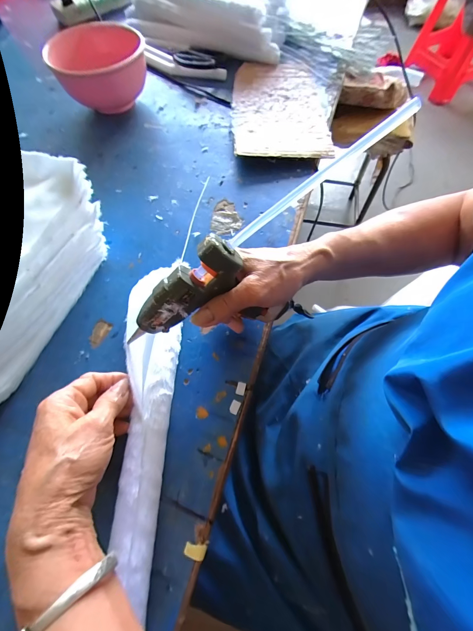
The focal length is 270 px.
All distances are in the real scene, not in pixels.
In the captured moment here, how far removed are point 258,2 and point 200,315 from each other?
605mm

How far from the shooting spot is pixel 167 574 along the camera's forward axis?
213mm

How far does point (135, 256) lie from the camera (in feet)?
1.13

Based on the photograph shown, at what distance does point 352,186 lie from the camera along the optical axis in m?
1.20

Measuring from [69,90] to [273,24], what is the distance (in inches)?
14.20

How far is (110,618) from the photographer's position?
146mm

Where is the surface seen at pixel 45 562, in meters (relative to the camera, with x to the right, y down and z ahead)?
(-0.102, 0.132, 0.145)

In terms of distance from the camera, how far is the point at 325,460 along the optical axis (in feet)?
0.83

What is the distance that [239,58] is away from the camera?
52.6 centimetres

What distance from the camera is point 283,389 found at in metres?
0.38

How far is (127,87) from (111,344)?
1.342 ft

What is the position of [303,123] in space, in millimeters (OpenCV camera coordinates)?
(105, -302, 428)

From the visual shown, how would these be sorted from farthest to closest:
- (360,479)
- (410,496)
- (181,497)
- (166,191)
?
(166,191)
(181,497)
(360,479)
(410,496)

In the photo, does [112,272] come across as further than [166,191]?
No

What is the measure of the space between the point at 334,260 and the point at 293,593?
0.34 metres

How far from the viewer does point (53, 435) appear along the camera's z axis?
18.1 centimetres

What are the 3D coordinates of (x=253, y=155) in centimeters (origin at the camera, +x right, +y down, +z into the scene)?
(2.4, -23.2, 39.4)

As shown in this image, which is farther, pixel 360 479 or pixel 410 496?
pixel 360 479

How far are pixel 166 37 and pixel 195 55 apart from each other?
10.3cm

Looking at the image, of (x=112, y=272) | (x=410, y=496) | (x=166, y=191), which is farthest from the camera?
(x=166, y=191)

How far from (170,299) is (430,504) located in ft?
0.68

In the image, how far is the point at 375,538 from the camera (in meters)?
0.19

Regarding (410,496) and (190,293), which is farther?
(190,293)
